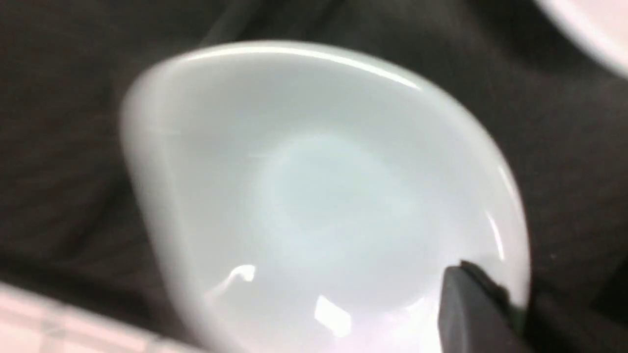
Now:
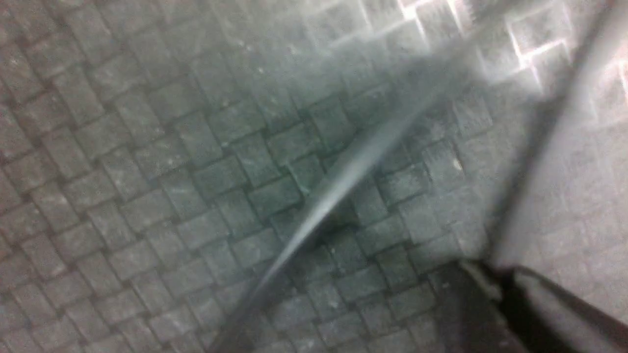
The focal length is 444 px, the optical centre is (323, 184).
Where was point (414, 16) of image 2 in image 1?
out of view
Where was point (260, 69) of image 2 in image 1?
out of view
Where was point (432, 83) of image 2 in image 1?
out of view
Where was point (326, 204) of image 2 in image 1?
out of view
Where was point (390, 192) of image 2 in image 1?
out of view
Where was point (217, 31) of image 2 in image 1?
out of view
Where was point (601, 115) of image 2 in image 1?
out of view
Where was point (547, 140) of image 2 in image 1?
out of view
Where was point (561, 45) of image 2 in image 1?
out of view
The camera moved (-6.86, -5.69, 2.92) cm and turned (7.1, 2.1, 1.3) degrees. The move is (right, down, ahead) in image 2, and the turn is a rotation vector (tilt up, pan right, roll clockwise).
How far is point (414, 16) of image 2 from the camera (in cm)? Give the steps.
In image 1: out of view, so can't triangulate
Depth by eye ≈ 10.3 cm
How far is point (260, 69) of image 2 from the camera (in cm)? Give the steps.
In image 1: out of view, so can't triangulate
Depth by eye ≈ 10.6 cm
